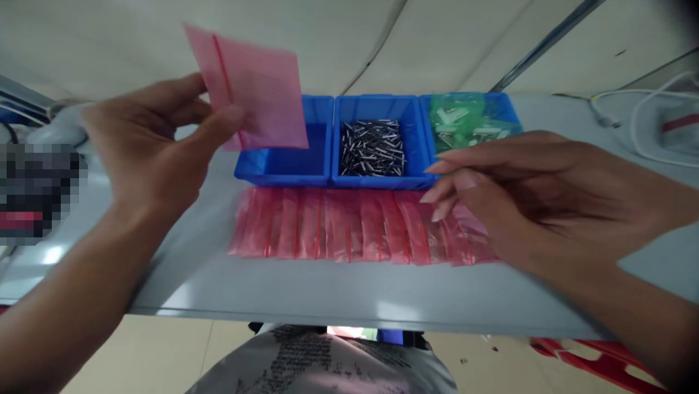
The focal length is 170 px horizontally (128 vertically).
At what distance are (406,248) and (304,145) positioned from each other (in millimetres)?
174

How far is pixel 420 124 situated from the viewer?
202 mm

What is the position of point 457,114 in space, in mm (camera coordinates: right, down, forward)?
(118, -121, 209)

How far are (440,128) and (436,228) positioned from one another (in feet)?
0.477

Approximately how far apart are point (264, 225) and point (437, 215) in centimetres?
16.6

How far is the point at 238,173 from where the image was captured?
0.549 feet

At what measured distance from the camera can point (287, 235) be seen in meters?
0.178

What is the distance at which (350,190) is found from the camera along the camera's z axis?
21.1 centimetres

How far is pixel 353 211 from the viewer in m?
0.197

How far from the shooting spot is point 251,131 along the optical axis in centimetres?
14.3

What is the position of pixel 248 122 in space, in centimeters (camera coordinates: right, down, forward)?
(-8.7, -8.5, 13.9)

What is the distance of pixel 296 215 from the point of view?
0.610ft

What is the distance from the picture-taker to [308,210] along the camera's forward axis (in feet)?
0.619

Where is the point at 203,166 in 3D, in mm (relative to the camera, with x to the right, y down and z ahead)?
(-109, -31, 117)

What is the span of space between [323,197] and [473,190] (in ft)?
0.444

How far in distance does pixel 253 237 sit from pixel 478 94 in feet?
1.070

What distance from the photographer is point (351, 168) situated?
0.213 metres
